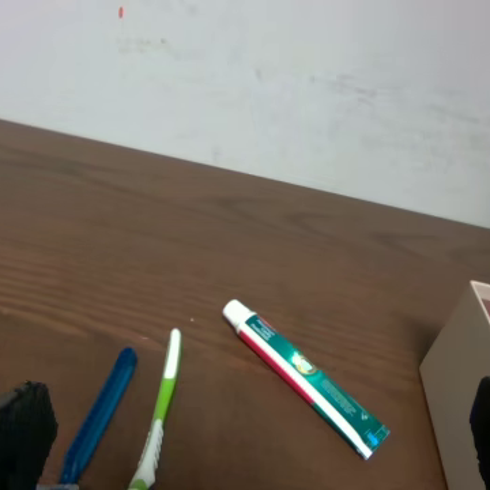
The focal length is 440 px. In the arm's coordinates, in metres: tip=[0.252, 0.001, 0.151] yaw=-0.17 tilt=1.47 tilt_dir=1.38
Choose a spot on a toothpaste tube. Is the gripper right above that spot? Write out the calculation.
Toothpaste tube: pixel (355, 423)
Going straight down, the gripper lands: below the picture
Offset right in the picture ≈ 0.103 m
Offset up in the picture ≈ 0.119 m
Picture right, in the arm's axes = (cos(yaw), sin(yaw)) = (cos(-0.17), sin(-0.17)) = (0.986, -0.169)
Picture up, in the arm's axes = (-sin(yaw), cos(yaw)) = (0.169, 0.986)
Move = offset right * picture right + offset up * picture up = 0.103 * (0.986, -0.169) + 0.119 * (0.169, 0.986) = (0.122, 0.100) m
New position = tip + move = (0.252, 0.001) + (0.122, 0.100) = (0.374, 0.101) m
Length of the move = sqrt(0.122^2 + 0.100^2) = 0.158 m
Lined up (within 0.02 m)? 0.158 >= 0.02, so no
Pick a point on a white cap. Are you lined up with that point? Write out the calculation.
White cap: pixel (238, 313)
Going straight down, the gripper lands: below the picture
Offset right in the picture ≈ 0.022 m
Offset up in the picture ≈ 0.199 m
Picture right, in the arm's axes = (cos(yaw), sin(yaw)) = (cos(-0.17), sin(-0.17)) = (0.986, -0.169)
Picture up, in the arm's axes = (-sin(yaw), cos(yaw)) = (0.169, 0.986)
Move = offset right * picture right + offset up * picture up = 0.022 * (0.986, -0.169) + 0.199 * (0.169, 0.986) = (0.055, 0.192) m
New position = tip + move = (0.252, 0.001) + (0.055, 0.192) = (0.307, 0.193) m
Length of the move = sqrt(0.055^2 + 0.192^2) = 0.200 m
Lined up (within 0.02 m)? 0.200 >= 0.02, so no
